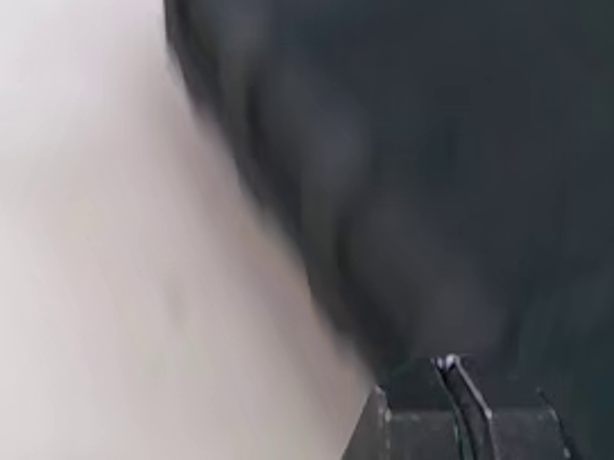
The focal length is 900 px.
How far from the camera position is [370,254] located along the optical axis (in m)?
0.163

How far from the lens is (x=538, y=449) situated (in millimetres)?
67

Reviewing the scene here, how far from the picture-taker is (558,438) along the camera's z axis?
0.068m

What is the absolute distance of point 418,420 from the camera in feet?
0.232

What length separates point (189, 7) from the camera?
8.96 inches

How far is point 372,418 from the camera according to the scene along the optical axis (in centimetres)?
7.2

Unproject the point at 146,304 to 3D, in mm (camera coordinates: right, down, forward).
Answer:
(-38, 18, 213)

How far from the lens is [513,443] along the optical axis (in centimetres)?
6.8

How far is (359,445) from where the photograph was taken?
7.1 centimetres

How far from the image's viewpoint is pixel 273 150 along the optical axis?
7.75 inches

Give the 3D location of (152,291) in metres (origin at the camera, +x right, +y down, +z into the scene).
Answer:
(-0.036, 0.015, 0.216)

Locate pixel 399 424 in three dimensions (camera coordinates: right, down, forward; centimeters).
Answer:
(0.7, 1.6, 7.0)
